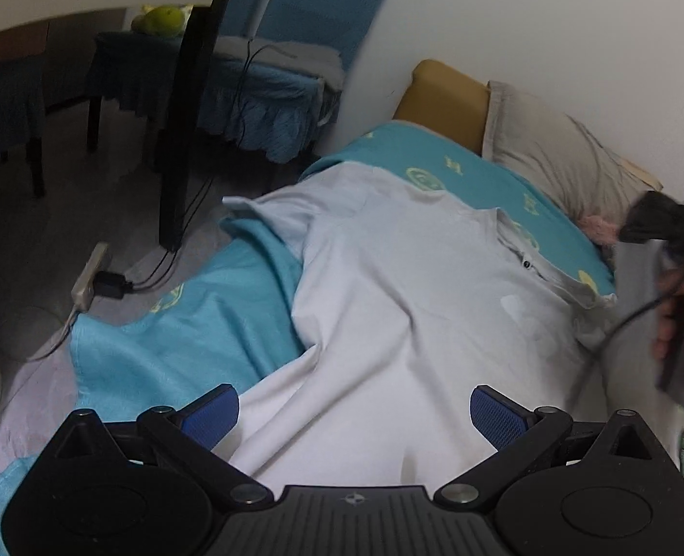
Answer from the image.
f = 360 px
Prompt: Is pixel [538, 45] less than 59 inches away from where the picture was taken?
Response: yes

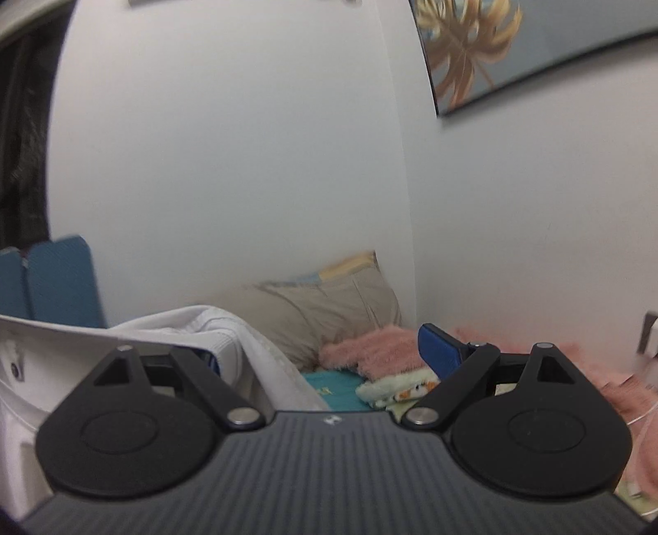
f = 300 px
Prompt: Is pixel [348, 177] less than 20 inches away from where the picture was taken?
Response: no

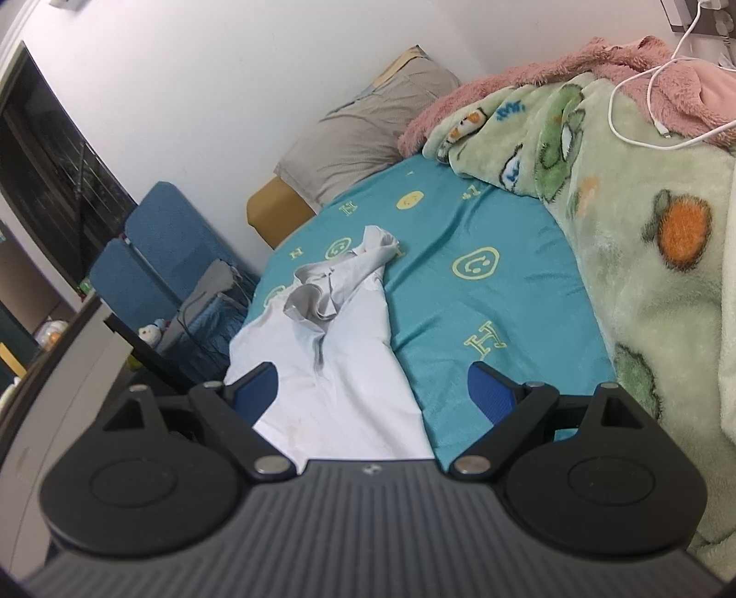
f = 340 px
Prompt: Is pixel [126, 450] less than 1 inch away from where the picture was taken?
Response: no

